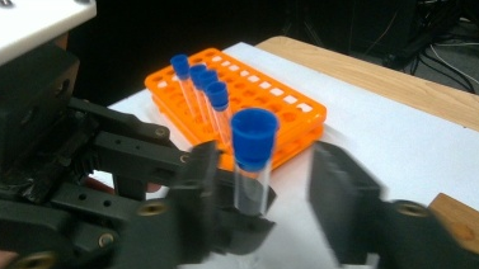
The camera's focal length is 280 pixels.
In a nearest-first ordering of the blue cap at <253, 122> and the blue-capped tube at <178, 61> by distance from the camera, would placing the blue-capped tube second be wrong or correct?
Correct.

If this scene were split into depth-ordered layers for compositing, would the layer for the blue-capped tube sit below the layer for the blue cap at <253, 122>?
Yes.

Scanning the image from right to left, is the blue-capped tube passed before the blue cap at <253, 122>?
No.

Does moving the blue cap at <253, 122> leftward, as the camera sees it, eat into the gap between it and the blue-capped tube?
Yes.

